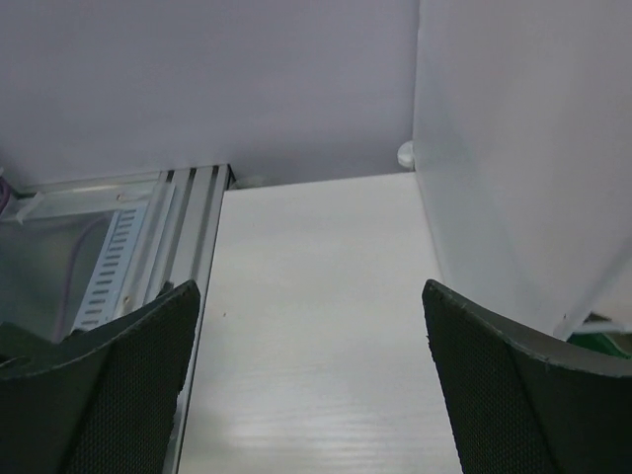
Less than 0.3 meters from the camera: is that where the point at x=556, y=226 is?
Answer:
Yes
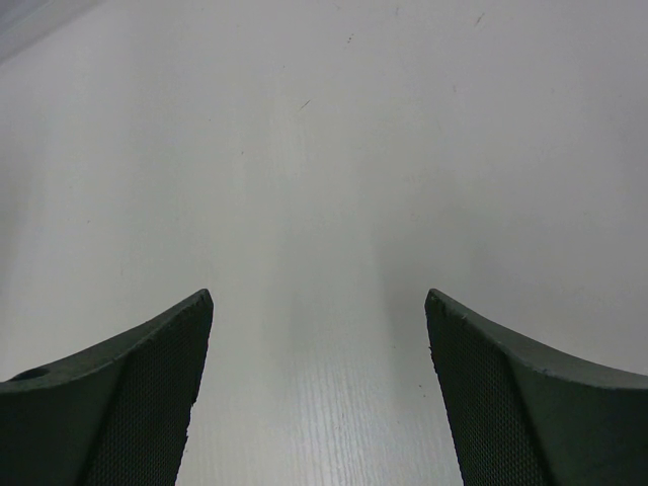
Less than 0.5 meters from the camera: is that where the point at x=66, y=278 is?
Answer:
Yes
